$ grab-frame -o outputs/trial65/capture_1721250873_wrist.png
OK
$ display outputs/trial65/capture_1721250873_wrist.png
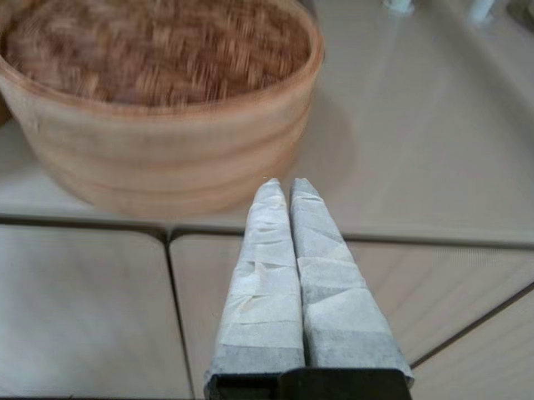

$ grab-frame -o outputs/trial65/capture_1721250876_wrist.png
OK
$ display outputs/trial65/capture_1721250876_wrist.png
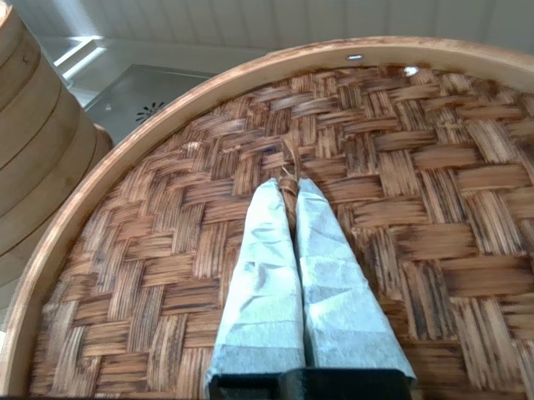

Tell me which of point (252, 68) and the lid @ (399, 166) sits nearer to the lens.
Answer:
lid @ (399, 166)
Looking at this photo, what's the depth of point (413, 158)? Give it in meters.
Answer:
0.165
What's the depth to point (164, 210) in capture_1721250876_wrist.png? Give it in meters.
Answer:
0.189
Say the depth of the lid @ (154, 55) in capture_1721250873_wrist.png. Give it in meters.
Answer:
0.269
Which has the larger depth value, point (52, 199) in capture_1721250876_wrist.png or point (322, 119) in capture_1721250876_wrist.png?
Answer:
point (52, 199) in capture_1721250876_wrist.png
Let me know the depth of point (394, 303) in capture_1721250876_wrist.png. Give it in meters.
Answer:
0.127
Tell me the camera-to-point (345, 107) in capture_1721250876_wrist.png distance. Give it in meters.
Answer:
0.197
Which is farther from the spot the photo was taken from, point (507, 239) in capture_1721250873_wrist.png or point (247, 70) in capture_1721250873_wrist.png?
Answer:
point (507, 239) in capture_1721250873_wrist.png
